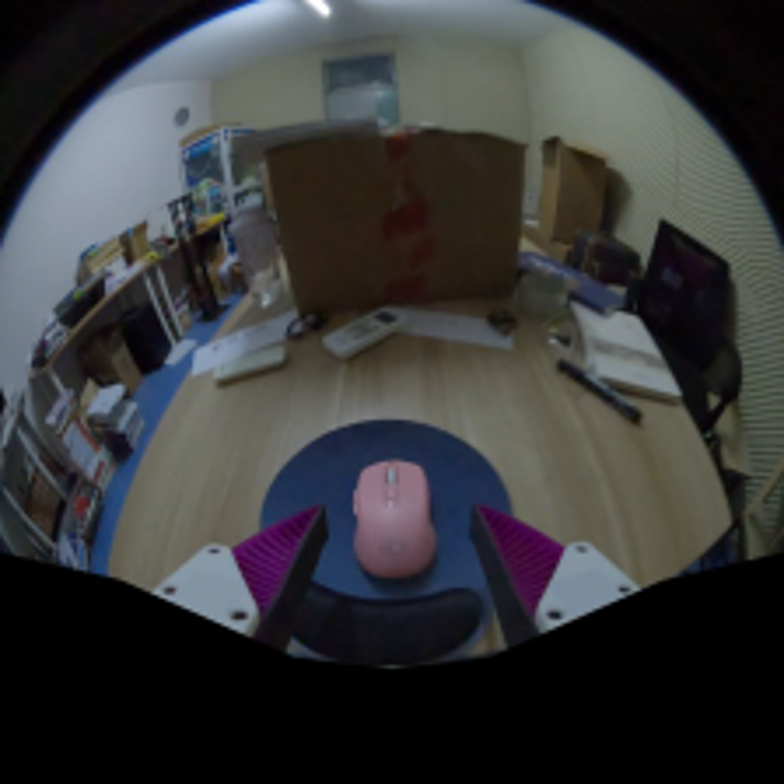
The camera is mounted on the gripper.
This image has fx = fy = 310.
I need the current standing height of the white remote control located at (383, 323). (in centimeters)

1.9 centimeters

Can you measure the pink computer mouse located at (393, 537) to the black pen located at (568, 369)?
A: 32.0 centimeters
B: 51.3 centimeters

A: 32.0 centimeters

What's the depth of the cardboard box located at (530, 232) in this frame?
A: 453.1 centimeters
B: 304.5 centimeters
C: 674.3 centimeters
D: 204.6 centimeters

D: 204.6 centimeters

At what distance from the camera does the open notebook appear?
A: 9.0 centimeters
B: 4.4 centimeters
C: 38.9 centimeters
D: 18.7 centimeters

C: 38.9 centimeters

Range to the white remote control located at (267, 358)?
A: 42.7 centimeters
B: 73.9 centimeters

A: 42.7 centimeters

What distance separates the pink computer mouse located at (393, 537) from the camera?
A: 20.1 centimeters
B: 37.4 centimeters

A: 20.1 centimeters

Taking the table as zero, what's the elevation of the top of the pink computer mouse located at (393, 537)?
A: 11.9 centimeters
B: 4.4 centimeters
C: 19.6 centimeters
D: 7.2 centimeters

B: 4.4 centimeters

